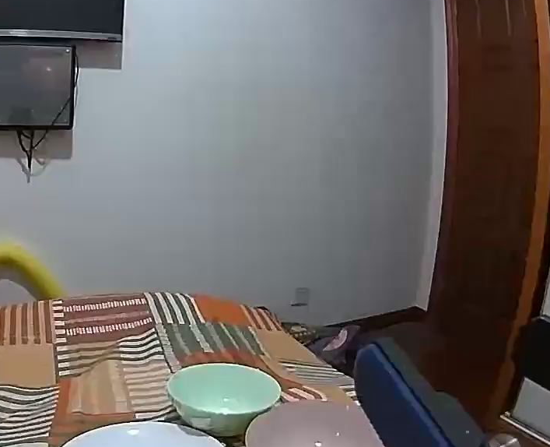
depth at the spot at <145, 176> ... 168.7 cm
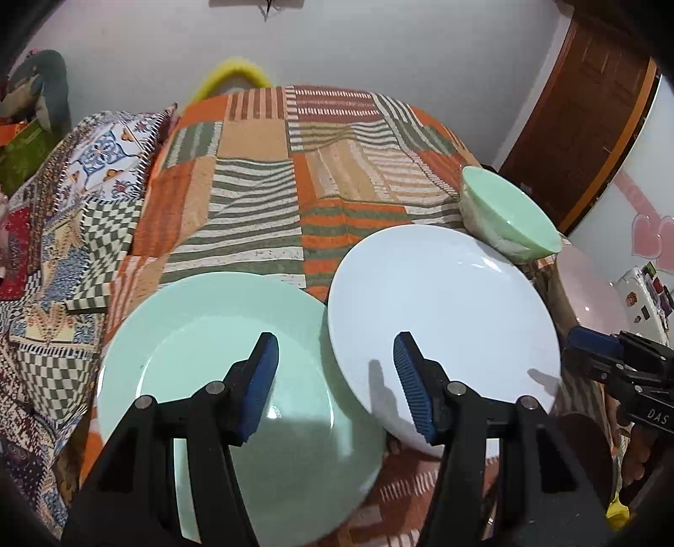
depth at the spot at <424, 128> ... 49.2 cm
